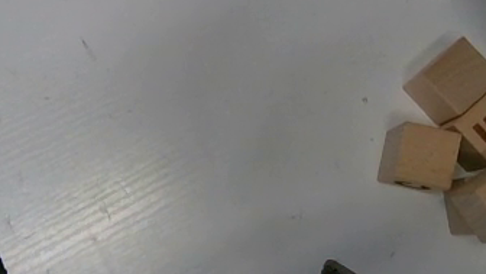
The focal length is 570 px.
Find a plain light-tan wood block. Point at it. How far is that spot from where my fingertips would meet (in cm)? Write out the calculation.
Where the fingertips would meet: at (157, 267), depth ~ 14.9 cm
Plain light-tan wood block: at (447, 87), depth ~ 28.8 cm
Forward = object depth - fingertip depth = 28.8 - 14.9 = 13.9 cm
Right of the fingertips ~ 14.3 cm
Down from the fingertips ~ -7.5 cm
Total distance = sqrt(forward**2 + right**2 + down**2) = sqrt(13.9**2 + 14.3**2 + (-7.5)**2) = 21.3 cm
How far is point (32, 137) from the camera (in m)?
0.327
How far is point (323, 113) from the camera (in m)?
0.320
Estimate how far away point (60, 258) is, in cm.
32.2
